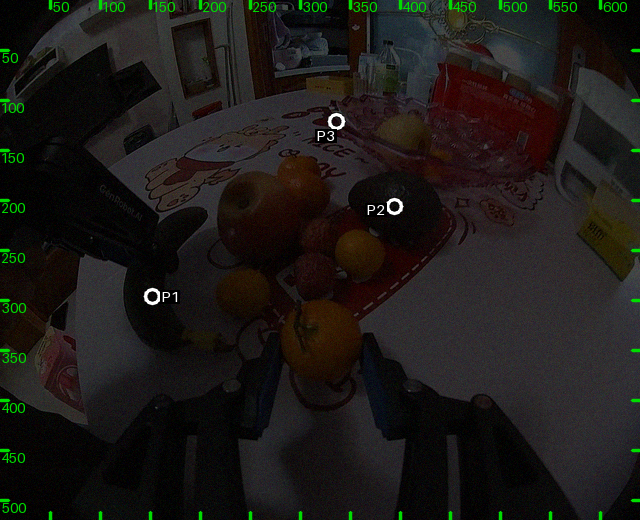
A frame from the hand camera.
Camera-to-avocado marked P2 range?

16.6 centimetres.

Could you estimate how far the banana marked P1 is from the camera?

13.9 centimetres.

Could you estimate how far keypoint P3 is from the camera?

21.4 centimetres.

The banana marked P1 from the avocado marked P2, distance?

18.3 centimetres.

